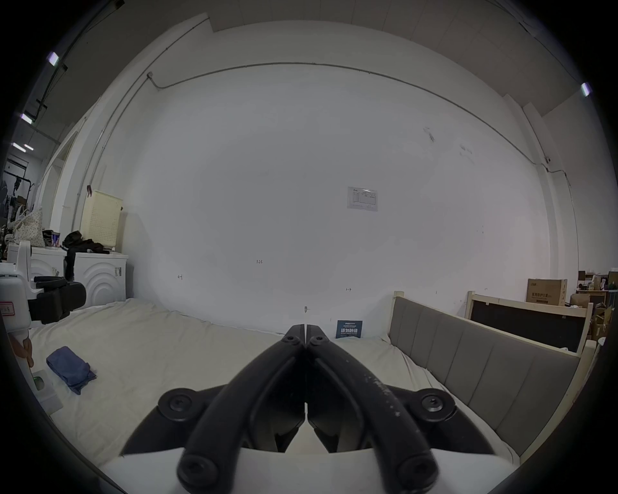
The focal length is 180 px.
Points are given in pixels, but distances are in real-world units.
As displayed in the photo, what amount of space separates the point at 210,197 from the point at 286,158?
2.118 feet

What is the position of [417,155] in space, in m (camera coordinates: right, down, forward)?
(0.936, -0.798, 1.273)

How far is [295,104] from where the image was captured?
4.226 ft

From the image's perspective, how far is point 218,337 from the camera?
0.865m

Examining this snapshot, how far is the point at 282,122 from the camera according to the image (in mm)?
1273

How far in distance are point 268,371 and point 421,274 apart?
4.678ft

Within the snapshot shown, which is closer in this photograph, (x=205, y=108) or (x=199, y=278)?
(x=199, y=278)

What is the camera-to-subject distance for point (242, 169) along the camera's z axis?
1241mm

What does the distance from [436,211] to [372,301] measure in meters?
0.898

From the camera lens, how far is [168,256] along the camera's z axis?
46.56 inches

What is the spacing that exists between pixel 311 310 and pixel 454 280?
120.5cm

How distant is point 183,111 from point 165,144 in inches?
17.64

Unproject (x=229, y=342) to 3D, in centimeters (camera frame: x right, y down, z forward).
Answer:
(-43.5, 51.4, 84.6)

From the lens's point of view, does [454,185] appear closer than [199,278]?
No

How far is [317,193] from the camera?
1.232 metres

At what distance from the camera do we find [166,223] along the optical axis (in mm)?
1204

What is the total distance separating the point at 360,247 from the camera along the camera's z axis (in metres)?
1.205

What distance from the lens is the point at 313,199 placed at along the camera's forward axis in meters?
1.228

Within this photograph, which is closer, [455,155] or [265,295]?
[265,295]

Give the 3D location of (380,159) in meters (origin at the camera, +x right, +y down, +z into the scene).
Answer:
(0.558, -0.691, 1.260)

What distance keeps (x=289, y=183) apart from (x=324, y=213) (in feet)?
1.078
